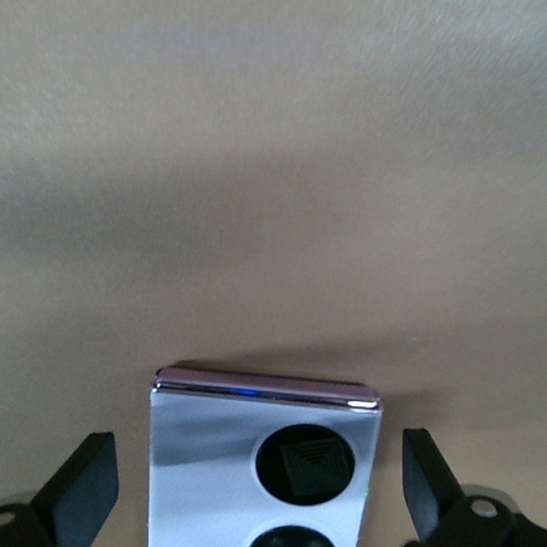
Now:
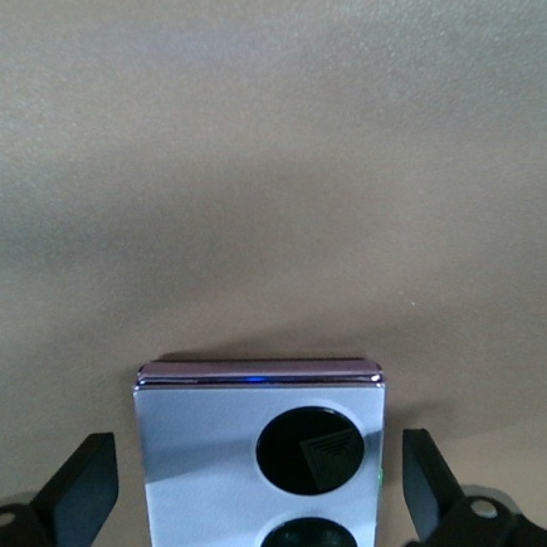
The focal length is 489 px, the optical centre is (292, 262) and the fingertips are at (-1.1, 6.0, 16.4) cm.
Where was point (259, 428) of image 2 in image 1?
[260, 440]
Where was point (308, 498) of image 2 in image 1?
[298, 508]
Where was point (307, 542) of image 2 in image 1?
out of view
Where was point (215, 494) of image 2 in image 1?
[213, 497]
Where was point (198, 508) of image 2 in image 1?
[195, 508]
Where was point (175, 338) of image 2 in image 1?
[190, 346]
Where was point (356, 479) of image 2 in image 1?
[344, 496]
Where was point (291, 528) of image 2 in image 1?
[278, 534]
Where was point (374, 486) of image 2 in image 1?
[360, 503]
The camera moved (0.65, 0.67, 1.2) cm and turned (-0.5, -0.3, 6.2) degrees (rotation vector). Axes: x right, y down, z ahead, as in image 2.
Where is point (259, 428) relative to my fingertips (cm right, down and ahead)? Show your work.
In image 1: (260, 440)
Lens distortion: small
With the camera's turn undone = (260, 440) rotated by (0.5, 0.3, -6.2) degrees = (282, 437)
Parallax in x = 282 - 259 = 23 px
Pixels from centre = 282 - 292 = -10 px
Depth = (focal length × move right - pixels from centre × move ahead) / parallax = (489 × 0.65 - (-10) × 1.2) / 23 = (317.85 - (-12)) / 23 = 329.85 / 23 = 14.3 cm
Right of the camera = (x - centre x) × depth / focal length = (259 - 292) × 14.3 / 489 = -1.0 cm
Down from the camera = (y - centre y) × depth / focal length = (428 - 262) × 14.3 / 489 = 4.9 cm
Offset = (right, down, depth) - fingertips = (-1.0, 4.9, 14.3) - (-1.1, 6.0, 16.4) = (0.1, -1.1, -2.1) cm
Is that point where the fingertips would close? maybe
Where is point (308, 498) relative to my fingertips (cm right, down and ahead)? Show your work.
In image 1: (298, 508)
Lens distortion: small
With the camera's turn undone = (298, 508) rotated by (0.5, 0.3, -6.2) degrees = (327, 501)
Parallax in x = 327 - 308 = 19 px
Pixels from centre = 327 - 292 = 35 px
Depth = (focal length × move right - pixels from centre × move ahead) / parallax = (489 × 0.65 - 35 × 1.2) / 19 = (317.85 - 42) / 19 = 275.85 / 19 = 14.5 cm
Right of the camera = (x - centre x) × depth / focal length = (308 - 292) × 14.5 / 489 = 0.5 cm
Down from the camera = (y - centre y) × depth / focal length = (498 - 262) × 14.5 / 489 = 7.0 cm
Offset = (right, down, depth) - fingertips = (0.5, 7.0, 14.5) - (-1.1, 6.0, 16.4) = (1.6, 1.0, -1.9) cm
Is that point where the fingertips would close? yes
